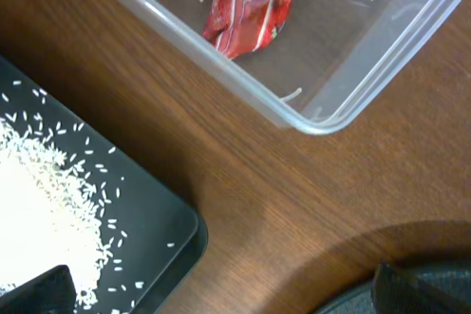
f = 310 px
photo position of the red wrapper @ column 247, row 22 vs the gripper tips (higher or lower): Higher
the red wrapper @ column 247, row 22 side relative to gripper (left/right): Right
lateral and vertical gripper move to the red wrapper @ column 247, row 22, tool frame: Right 1.5 centimeters, up 7.2 centimeters
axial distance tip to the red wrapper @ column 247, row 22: 16.9 centimeters
